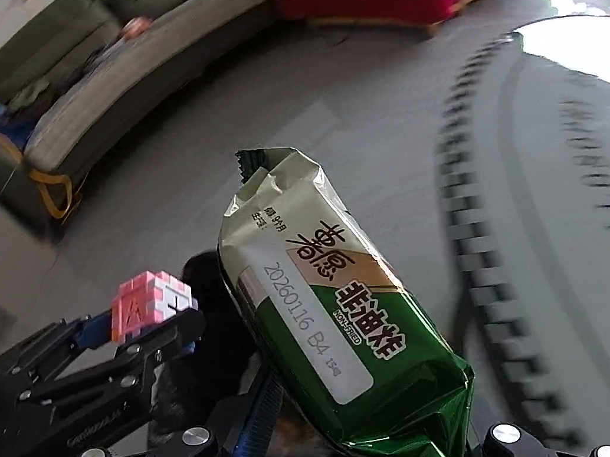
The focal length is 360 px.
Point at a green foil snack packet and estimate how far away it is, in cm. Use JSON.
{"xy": [366, 367], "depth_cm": 8.5}
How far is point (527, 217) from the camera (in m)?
0.23
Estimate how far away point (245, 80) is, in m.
1.41
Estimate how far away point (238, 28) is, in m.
1.36
